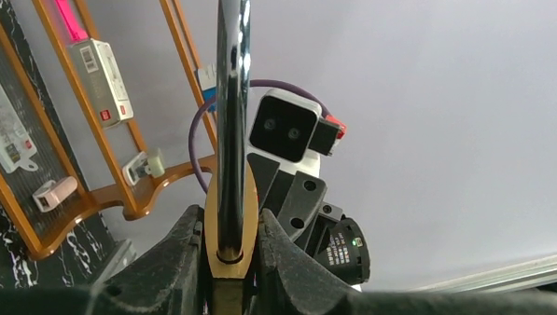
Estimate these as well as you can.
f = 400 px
closest to lens, the spot at <130, 181> or the padlock at <229, 302>: padlock at <229, 302>
distance camera to the spot at <34, 162> (cm): 57.1
the spot at <517, 175> or the spot at <29, 53> farther away: spot at <517, 175>
measured distance the spot at <75, 10> to the padlock at <229, 302> (cm): 58.3
